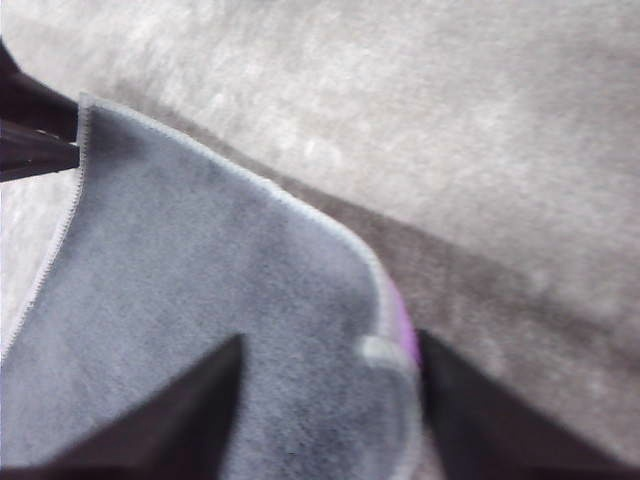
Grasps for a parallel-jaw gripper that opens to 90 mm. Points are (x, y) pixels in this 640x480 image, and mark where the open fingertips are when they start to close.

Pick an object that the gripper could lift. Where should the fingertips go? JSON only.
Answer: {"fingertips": [[356, 297], [403, 234]]}

